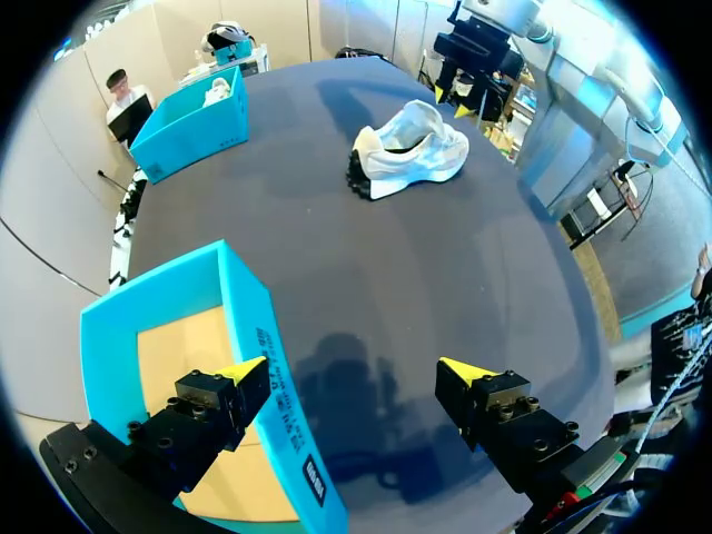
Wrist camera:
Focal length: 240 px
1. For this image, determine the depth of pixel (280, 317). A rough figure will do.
12 in.
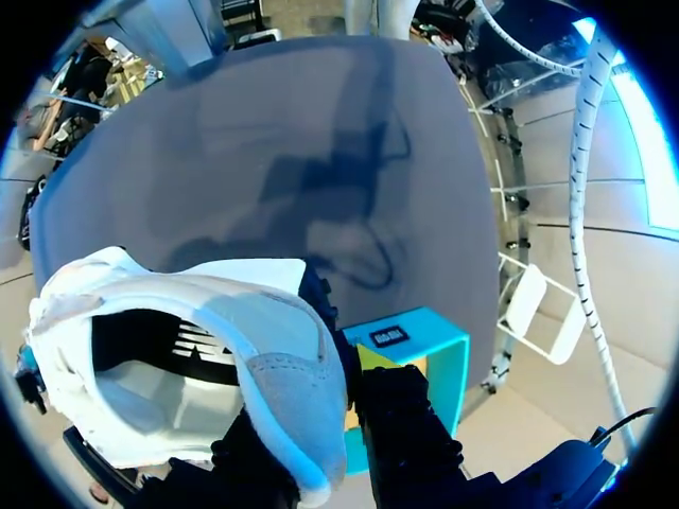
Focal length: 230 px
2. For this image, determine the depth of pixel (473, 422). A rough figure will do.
57 in.
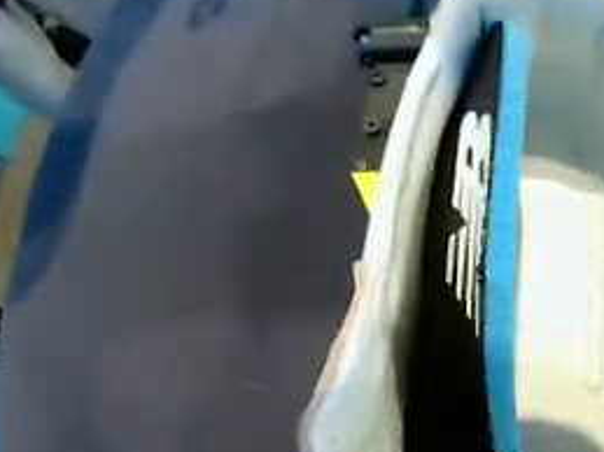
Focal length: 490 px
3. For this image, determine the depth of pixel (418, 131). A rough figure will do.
5 in.
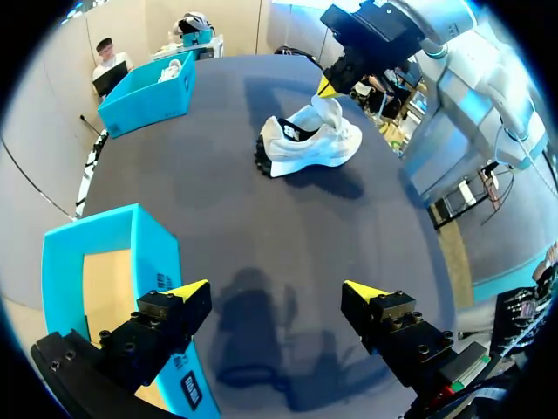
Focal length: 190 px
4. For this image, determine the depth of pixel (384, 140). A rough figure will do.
21 in.
